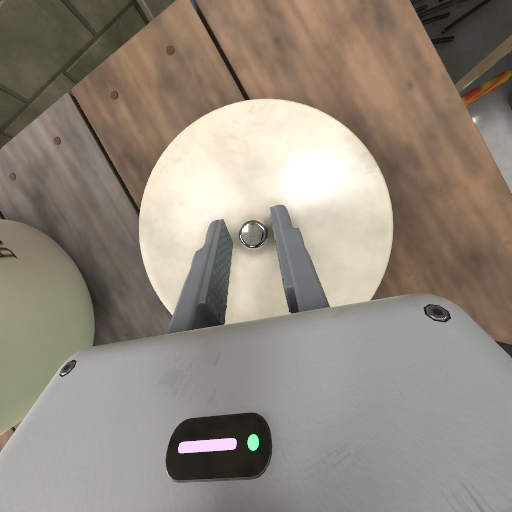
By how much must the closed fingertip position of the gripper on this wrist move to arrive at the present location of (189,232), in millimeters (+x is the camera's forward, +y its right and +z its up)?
(6, -49, -11)

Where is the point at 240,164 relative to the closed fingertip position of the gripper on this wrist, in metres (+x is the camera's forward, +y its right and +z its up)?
(-0.004, -0.007, 0.039)

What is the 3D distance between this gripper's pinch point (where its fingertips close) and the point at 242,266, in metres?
0.038

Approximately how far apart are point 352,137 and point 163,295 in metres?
0.189

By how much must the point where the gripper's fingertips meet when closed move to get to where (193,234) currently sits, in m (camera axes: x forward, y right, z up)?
(0.005, -0.045, -0.013)

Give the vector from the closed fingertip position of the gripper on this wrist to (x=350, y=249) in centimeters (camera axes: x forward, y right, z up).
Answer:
(-0.7, 7.4, -2.5)

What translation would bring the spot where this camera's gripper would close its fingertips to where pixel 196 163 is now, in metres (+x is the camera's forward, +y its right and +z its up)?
(0.001, -0.042, 0.042)

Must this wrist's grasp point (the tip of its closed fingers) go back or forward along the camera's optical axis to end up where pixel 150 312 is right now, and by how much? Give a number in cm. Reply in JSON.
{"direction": "forward", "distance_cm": 3.6}

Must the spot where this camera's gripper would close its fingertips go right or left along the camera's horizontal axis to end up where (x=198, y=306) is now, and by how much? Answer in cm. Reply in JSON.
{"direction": "left", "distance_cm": 1.9}

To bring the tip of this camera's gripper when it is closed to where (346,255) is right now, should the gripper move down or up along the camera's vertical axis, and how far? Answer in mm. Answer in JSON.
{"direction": "down", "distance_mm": 29}

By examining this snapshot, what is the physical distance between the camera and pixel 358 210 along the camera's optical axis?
0.133 m

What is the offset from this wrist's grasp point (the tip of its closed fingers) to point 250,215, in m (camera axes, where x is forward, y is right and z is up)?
(-0.002, 0.000, 0.001)

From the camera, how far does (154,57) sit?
0.158 metres

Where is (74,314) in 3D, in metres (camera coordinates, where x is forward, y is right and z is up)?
(0.167, -0.163, -0.053)

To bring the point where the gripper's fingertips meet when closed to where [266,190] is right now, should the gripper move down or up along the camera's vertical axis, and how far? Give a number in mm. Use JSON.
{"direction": "up", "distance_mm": 19}

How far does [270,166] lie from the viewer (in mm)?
137

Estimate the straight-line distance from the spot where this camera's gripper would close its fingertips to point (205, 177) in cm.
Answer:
4.6

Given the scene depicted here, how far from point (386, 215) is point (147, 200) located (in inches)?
7.21

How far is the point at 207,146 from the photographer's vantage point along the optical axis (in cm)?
14.2

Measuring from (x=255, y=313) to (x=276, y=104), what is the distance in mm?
157
